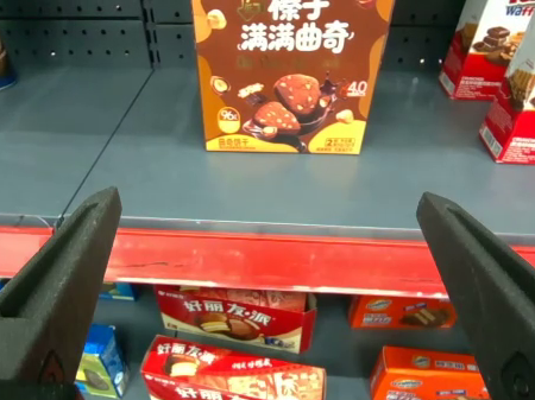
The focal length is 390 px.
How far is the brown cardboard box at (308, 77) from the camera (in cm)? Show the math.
Actual span ~ 13.7 cm
Edge pixels: (197, 77), (377, 77)
Span in pixels = 377 - 197 = 180 px
Distance from the camera = focal length * actual span / span in pixels = 390 * 13.7 / 180 = 29.7 cm
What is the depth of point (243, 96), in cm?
31.2
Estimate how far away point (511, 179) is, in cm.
31.4
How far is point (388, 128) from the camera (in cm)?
38.0
